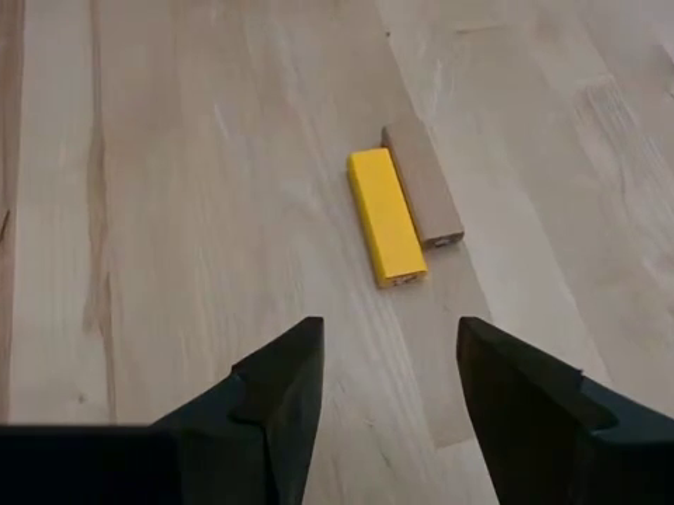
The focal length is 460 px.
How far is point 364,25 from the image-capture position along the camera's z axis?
31.0 cm

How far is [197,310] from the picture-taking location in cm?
23.0

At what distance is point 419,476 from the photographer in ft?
0.66

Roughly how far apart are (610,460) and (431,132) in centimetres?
24.4

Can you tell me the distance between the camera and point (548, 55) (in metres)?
0.30

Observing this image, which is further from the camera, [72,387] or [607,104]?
[607,104]

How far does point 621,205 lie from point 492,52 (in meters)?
0.13

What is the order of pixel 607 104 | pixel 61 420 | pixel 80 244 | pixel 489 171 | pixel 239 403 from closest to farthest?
1. pixel 239 403
2. pixel 61 420
3. pixel 80 244
4. pixel 489 171
5. pixel 607 104

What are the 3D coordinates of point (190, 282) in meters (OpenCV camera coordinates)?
(-0.075, 0.016, 0.236)

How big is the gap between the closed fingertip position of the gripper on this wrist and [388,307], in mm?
124

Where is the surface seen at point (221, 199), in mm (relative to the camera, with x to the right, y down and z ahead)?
(-64, -29, 255)

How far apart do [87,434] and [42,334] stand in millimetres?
227

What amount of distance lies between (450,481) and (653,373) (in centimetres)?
11.7

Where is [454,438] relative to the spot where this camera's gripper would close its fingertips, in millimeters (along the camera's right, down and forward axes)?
(40, 67, 99)

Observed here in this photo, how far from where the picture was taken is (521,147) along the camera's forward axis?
27.1cm

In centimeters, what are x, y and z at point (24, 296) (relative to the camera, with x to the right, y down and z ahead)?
(-15.7, 2.2, 23.2)

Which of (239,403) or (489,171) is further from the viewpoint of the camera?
(489,171)

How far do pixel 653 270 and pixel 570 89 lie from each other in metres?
0.13

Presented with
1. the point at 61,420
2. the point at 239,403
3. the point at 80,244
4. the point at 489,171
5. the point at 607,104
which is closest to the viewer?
the point at 239,403

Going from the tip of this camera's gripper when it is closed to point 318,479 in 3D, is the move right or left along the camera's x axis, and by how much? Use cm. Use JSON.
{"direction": "left", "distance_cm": 2.2}

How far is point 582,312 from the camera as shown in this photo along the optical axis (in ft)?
0.76

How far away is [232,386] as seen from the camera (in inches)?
2.74

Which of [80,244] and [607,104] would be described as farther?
[607,104]

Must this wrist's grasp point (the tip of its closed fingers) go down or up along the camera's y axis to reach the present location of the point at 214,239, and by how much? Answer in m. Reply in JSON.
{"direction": "up", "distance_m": 0.026}

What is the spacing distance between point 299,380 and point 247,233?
0.18m

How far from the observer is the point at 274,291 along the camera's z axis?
234mm

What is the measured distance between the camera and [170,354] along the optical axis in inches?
8.72
